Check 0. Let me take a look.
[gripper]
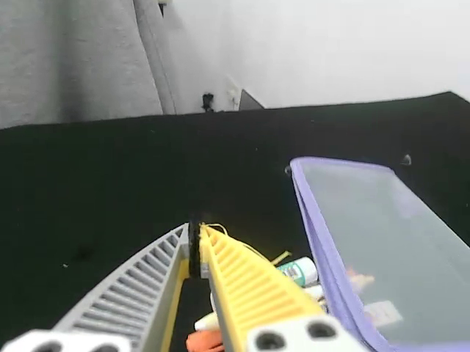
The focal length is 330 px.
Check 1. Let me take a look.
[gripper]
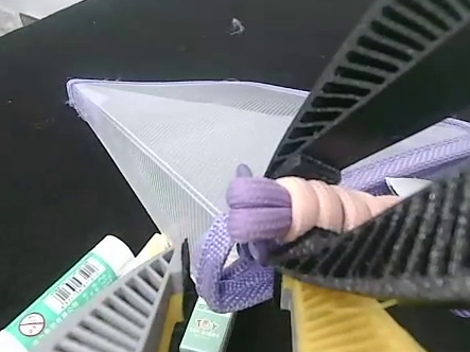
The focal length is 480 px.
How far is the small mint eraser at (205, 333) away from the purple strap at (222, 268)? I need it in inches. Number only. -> 3.0
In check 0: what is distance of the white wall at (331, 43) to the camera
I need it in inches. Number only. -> 40.5
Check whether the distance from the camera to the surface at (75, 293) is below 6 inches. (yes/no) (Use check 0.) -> no
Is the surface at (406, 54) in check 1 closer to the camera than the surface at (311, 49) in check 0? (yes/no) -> yes
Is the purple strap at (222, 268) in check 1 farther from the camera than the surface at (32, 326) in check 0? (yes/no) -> no
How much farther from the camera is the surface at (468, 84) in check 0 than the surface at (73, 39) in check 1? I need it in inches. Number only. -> 8.2
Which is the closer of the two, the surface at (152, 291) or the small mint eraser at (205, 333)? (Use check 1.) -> surface at (152, 291)
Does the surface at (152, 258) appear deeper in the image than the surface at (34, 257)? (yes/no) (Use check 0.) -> no
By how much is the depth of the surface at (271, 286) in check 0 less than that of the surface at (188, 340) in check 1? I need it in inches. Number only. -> 4.1
